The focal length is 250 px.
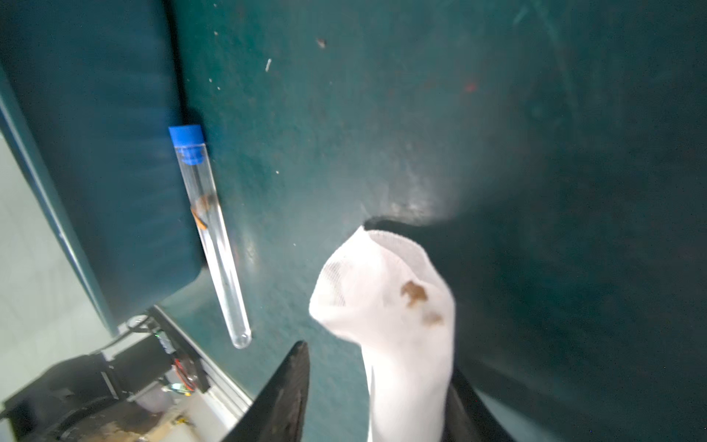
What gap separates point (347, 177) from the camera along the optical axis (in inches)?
3.91

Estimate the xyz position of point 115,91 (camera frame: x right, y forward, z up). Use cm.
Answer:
(-11.7, 11.7, 5.5)

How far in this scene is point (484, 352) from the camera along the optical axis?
0.284 feet

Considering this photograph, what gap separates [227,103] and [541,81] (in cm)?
13.8

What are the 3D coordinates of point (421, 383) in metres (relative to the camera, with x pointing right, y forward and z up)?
(0.016, 0.066, -0.042)

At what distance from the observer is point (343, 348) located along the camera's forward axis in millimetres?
136

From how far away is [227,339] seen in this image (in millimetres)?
250

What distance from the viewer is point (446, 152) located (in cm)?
7.5

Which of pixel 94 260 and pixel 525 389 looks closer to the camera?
pixel 525 389

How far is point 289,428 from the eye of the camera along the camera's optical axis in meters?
0.071

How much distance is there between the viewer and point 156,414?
2.014ft

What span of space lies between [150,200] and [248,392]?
8.36 inches

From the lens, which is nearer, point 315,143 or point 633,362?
point 633,362

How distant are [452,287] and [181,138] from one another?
0.159 meters

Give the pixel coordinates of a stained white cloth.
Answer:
(386,298)

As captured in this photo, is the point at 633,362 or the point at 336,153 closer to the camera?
the point at 633,362

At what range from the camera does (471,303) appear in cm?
8.4

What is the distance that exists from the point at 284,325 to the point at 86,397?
13.58 inches
